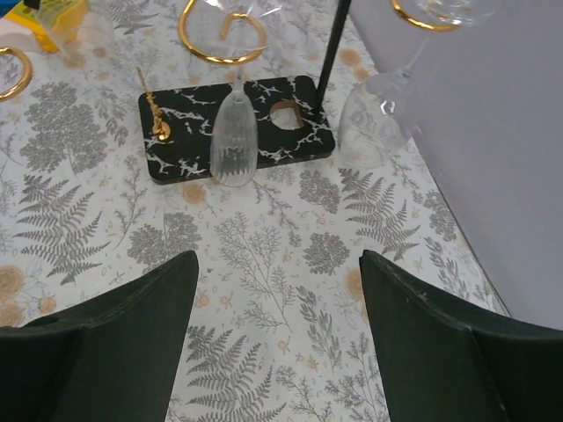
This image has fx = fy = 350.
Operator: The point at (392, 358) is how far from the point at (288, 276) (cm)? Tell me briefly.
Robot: Roughly 34.1 centimetres in a straight line.
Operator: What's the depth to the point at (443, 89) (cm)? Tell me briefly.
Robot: Close to 49.2 centimetres.
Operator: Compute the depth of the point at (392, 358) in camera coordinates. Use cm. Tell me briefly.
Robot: About 10.8 centimetres.
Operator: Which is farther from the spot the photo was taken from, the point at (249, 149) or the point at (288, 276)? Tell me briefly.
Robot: It's the point at (288, 276).
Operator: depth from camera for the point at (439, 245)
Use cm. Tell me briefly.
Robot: 49.5 centimetres, roughly.
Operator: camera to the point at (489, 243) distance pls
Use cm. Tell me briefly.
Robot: Approximately 48.9 centimetres.
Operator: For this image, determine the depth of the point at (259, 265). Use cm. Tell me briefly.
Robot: It's 44.5 centimetres away.
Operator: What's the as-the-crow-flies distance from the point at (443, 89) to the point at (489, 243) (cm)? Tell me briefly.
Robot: approx 23.0 centimetres
